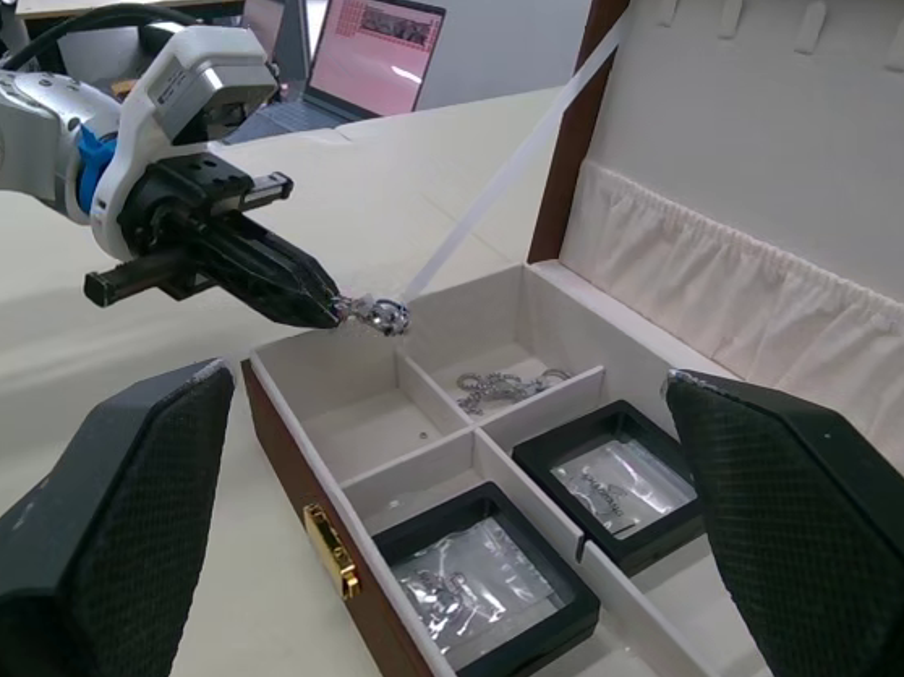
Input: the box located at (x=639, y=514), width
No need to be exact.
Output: Approx. 69 millimetres
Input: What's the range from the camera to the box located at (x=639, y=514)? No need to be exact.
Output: Approx. 262 millimetres
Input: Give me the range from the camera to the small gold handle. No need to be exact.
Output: Approx. 214 millimetres
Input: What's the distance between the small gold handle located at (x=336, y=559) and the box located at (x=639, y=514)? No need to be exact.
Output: Approx. 130 millimetres
